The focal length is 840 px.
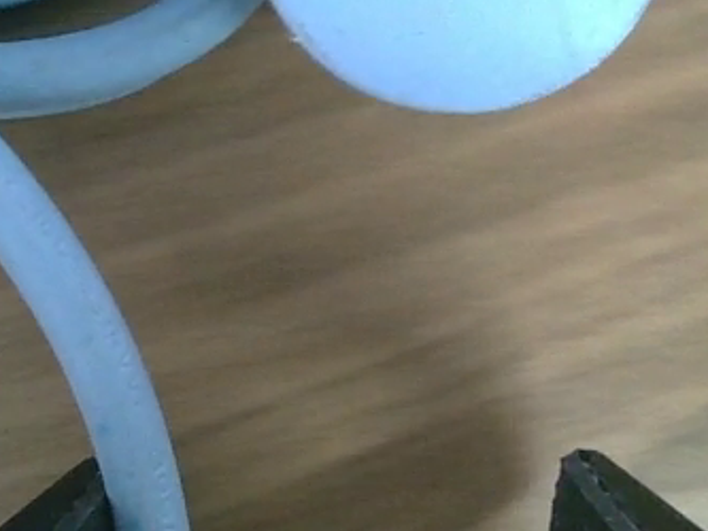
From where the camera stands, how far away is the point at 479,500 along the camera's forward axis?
10.3cm

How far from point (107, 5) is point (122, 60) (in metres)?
0.013

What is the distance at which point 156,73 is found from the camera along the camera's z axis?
0.088 meters

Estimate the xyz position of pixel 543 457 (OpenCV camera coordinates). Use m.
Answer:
(0.023, 0.023, 0.104)

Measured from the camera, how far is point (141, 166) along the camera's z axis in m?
0.096

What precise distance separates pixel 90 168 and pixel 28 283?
2.3 centimetres

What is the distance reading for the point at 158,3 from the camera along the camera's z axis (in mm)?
86

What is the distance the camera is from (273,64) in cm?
9.7

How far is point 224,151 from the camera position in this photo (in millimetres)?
97

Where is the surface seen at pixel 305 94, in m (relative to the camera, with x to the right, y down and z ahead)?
(-0.006, -0.020, 0.098)

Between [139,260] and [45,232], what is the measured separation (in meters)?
0.021

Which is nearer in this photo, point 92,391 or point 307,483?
point 92,391

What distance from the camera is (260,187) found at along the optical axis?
0.098 m

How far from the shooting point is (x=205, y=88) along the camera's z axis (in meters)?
0.097

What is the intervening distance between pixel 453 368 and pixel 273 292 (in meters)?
0.024

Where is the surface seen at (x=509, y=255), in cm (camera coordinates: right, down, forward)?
(1.9, -0.1, 10.2)

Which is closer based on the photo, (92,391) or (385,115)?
(92,391)

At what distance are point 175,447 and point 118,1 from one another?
0.052 metres

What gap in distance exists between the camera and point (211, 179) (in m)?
0.097

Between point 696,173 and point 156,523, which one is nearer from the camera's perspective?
point 156,523
